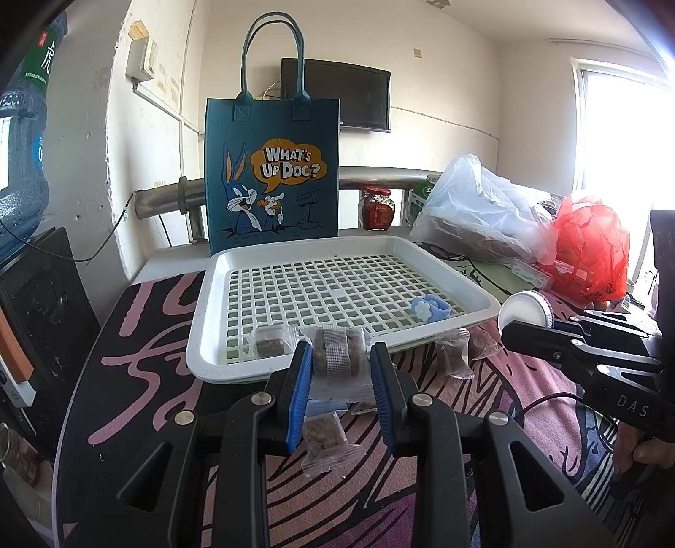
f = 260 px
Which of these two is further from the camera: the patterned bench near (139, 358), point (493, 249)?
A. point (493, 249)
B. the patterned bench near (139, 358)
A. point (493, 249)
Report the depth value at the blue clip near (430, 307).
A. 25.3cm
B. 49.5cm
A. 25.3cm
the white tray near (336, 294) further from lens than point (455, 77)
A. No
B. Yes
A. No
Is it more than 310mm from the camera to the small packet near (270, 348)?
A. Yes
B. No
B. No
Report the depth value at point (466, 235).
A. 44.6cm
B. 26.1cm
A. 44.6cm
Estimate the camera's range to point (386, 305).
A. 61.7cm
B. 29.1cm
B. 29.1cm
